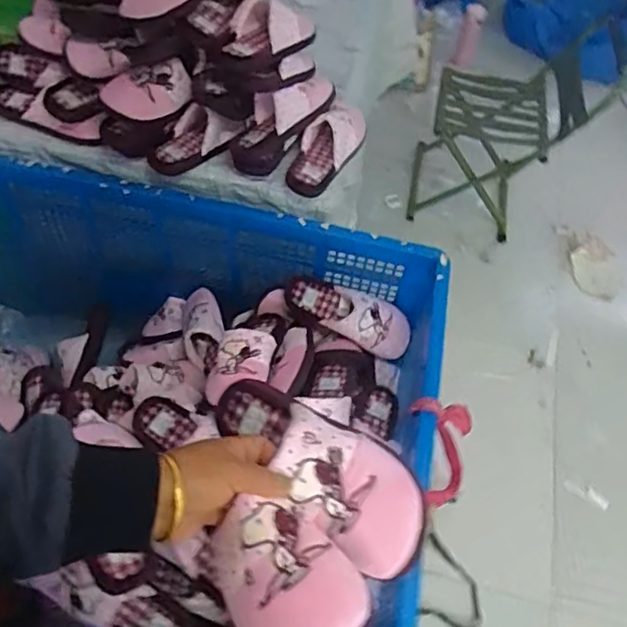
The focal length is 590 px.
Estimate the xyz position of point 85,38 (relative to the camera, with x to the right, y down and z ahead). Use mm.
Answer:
(-376, -453, 969)

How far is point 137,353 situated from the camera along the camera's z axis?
1161mm

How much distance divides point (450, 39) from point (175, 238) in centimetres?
158.7

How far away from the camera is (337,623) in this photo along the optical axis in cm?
42.9

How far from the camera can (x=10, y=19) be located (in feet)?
6.437

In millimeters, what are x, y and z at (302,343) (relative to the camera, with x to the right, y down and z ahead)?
(-18, 50, 974)

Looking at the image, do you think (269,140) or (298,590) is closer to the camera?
(298,590)

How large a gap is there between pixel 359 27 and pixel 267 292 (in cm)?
67.2

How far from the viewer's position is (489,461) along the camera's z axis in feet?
4.323

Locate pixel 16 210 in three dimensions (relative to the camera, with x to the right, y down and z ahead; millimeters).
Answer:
(-542, -189, 1073)

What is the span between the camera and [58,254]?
1.183 metres

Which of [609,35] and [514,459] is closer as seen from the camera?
[514,459]

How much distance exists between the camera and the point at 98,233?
1.117 m

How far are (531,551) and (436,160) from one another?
1.135 meters

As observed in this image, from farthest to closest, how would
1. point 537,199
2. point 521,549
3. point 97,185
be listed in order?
point 537,199 > point 521,549 > point 97,185

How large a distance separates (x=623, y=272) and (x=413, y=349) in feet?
3.198

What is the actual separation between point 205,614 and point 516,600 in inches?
28.78

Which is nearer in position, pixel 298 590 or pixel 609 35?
pixel 298 590

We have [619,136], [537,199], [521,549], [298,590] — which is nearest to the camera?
[298,590]

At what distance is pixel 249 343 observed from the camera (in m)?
0.930

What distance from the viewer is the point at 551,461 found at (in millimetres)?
1333

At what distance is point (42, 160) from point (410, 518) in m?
0.882

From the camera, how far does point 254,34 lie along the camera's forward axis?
99.0cm
